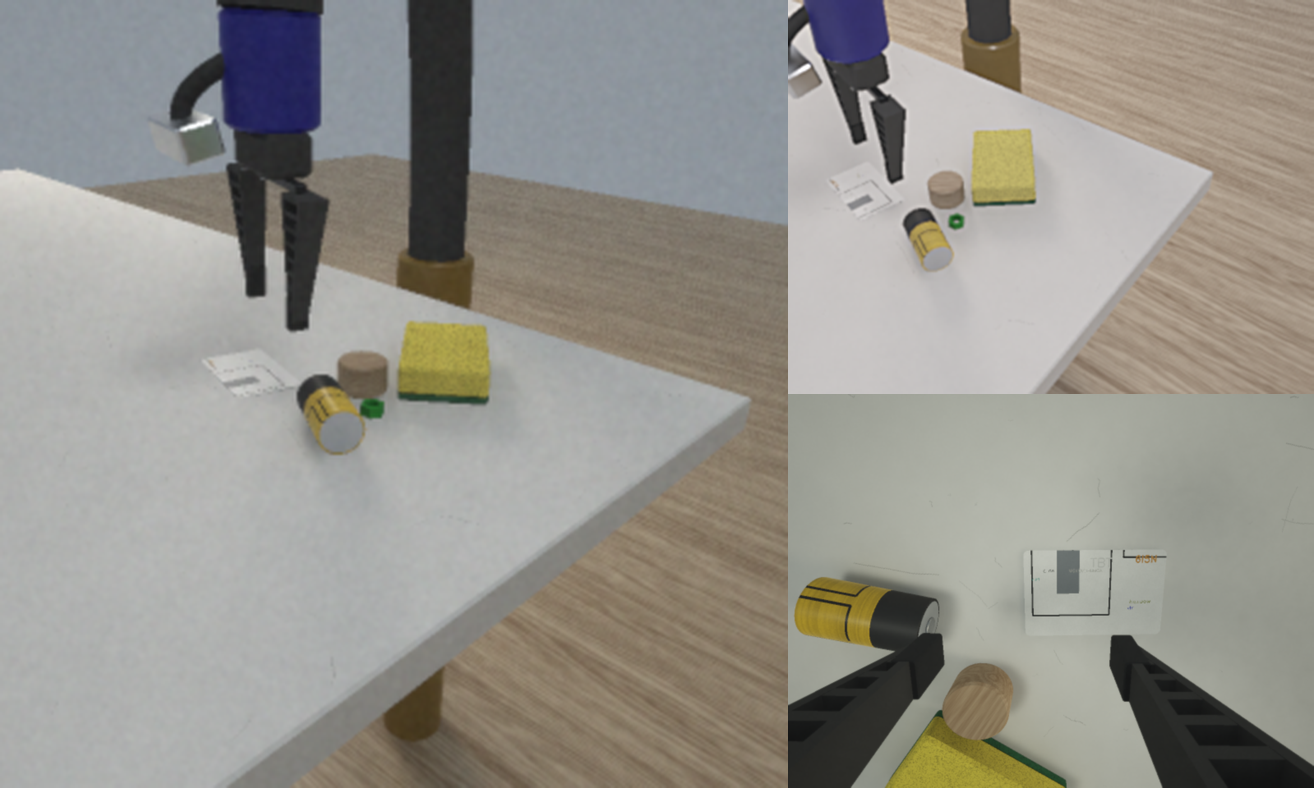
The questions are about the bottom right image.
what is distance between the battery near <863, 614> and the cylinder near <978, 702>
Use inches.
3 inches
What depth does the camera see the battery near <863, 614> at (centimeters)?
15 centimeters
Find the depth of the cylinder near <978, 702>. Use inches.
7 inches
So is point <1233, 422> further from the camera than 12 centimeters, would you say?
yes
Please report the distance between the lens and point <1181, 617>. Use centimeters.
19 centimeters
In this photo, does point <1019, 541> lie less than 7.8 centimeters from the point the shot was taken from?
no
